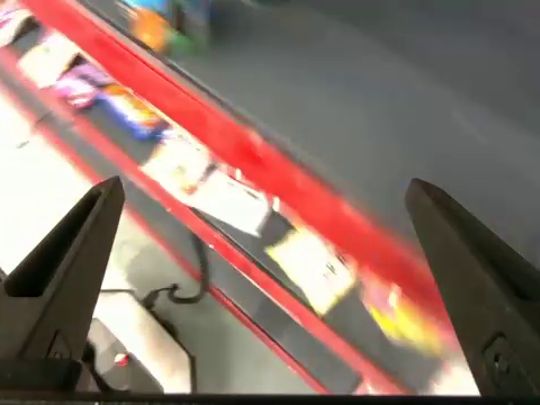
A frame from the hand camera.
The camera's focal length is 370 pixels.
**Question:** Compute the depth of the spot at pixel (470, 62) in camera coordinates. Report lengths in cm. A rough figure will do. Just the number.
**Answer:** 33

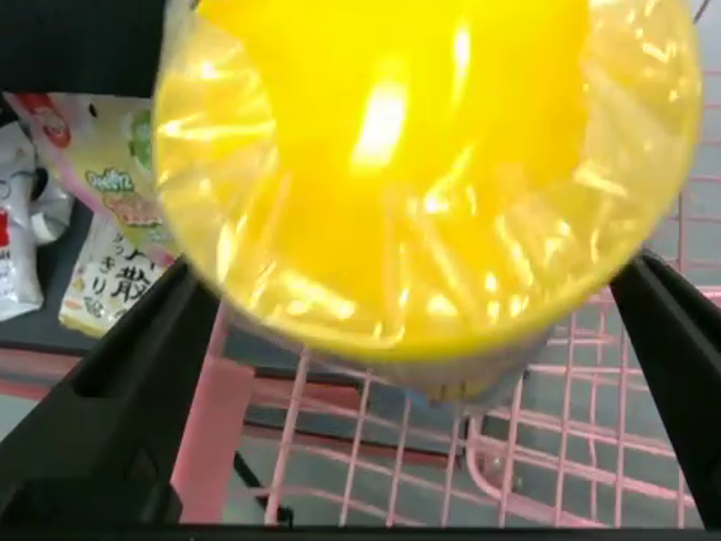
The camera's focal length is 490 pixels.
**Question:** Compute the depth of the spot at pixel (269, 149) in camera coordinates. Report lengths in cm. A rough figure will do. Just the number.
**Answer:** 6

